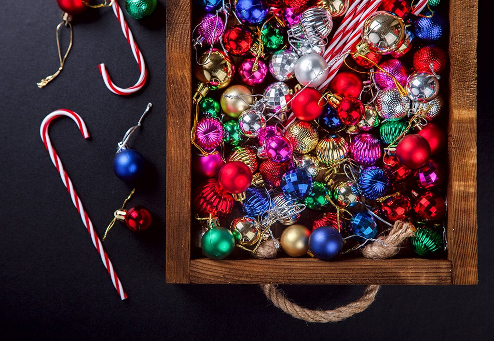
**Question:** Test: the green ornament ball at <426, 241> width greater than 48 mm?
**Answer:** no

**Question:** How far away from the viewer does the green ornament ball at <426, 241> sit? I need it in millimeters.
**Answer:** 381 mm

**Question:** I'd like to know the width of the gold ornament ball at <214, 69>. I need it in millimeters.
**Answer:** 28 mm

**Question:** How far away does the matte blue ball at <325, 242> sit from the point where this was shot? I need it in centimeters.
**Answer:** 36.6 cm

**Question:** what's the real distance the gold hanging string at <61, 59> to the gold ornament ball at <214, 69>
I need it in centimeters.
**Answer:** 15.8 cm

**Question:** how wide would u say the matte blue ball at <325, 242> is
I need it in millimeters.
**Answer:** 23 mm

